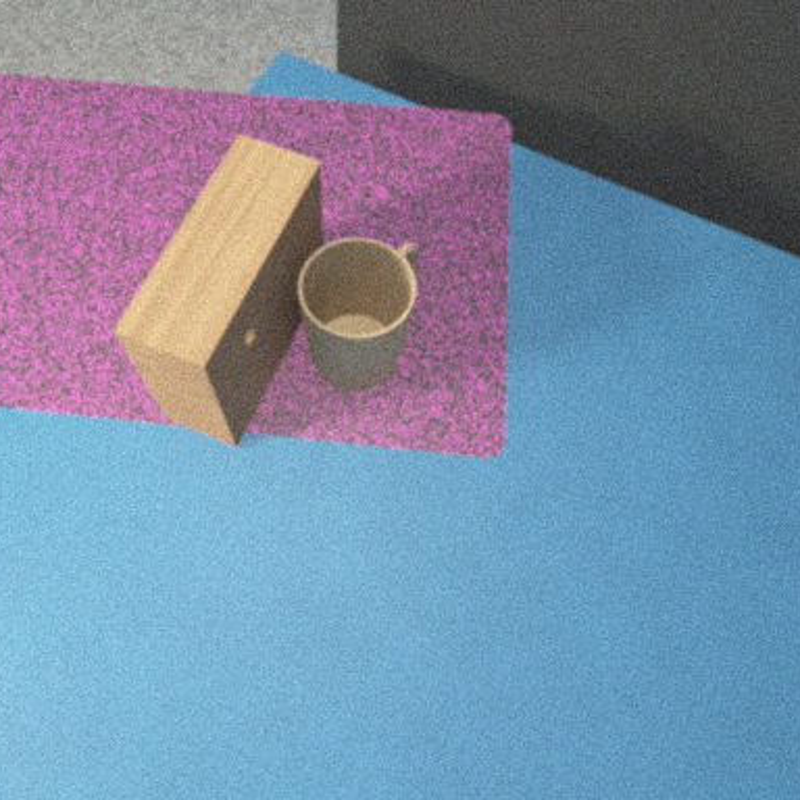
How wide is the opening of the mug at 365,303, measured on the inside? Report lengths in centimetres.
Approx. 9.0 cm.
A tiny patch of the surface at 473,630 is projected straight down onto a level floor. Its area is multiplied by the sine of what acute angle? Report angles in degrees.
Approx. 90°.
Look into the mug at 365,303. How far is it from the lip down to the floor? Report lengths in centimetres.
Approx. 11.1 cm.
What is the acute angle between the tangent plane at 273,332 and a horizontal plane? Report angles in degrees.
Approx. 90°.
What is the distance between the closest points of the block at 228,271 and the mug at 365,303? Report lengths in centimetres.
Approx. 1.3 cm.
